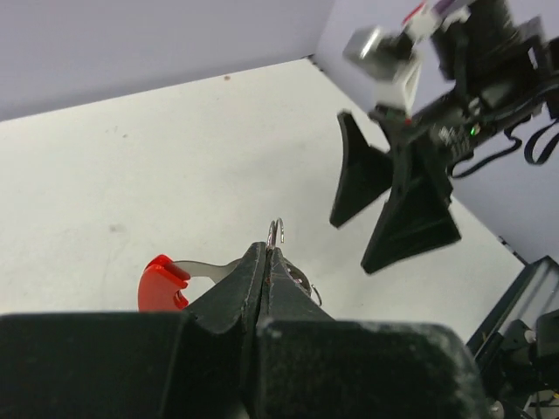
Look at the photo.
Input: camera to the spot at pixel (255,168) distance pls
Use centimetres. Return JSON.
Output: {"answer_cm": 62.5}
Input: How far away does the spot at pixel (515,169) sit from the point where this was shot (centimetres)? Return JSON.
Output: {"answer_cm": 68.3}
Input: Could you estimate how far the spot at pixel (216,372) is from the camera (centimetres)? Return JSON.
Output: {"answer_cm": 5.2}
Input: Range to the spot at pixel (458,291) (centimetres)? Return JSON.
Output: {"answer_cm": 59.7}
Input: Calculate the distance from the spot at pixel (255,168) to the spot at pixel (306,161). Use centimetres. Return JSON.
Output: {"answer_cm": 11.0}
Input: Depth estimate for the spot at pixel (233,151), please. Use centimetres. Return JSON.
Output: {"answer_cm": 63.4}
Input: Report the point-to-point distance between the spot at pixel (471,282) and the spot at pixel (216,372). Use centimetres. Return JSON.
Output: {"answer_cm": 67.8}
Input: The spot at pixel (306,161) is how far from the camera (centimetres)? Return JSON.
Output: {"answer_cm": 67.4}
